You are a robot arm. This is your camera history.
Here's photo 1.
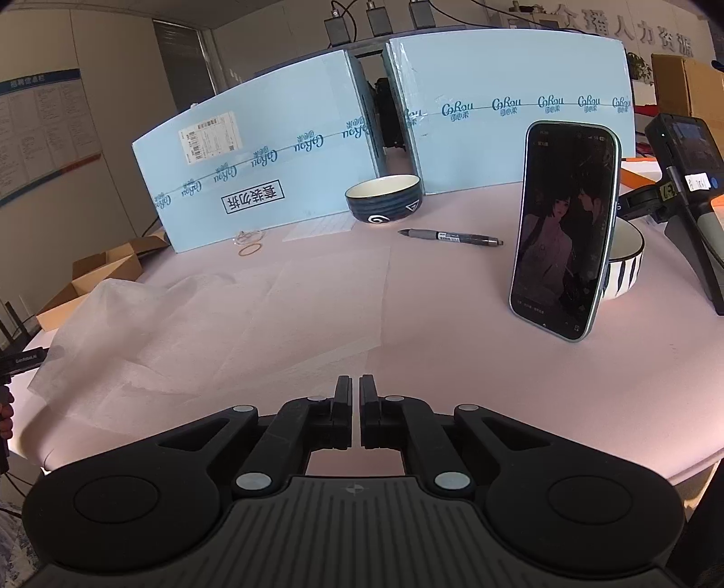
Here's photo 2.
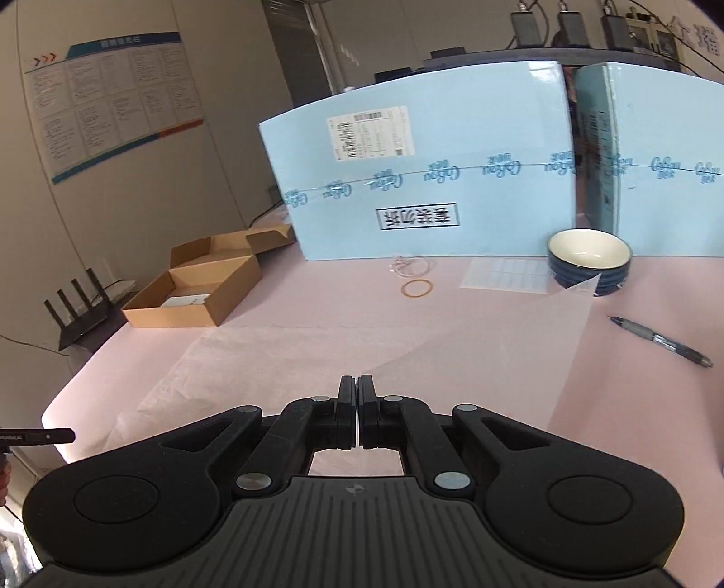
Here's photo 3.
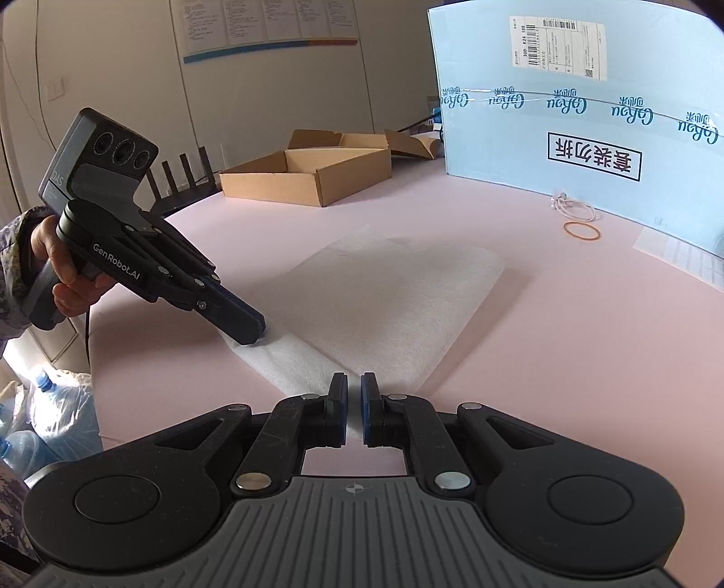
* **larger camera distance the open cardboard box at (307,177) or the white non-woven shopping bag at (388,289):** open cardboard box
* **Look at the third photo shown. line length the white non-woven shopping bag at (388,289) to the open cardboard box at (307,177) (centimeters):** 25.1
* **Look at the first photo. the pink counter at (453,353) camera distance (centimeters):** 23.6
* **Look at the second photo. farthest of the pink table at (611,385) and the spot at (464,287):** spot at (464,287)
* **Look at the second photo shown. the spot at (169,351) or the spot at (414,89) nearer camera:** spot at (414,89)
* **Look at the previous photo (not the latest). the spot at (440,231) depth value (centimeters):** 49.9
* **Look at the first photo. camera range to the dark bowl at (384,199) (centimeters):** 43.9
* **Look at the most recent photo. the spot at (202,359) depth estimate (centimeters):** 21.5
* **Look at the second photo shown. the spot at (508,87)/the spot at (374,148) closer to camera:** spot at (508,87)
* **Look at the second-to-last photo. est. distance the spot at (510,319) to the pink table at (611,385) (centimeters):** 14.5
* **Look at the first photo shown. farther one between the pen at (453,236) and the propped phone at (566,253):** pen
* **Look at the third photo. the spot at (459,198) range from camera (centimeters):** 40.3
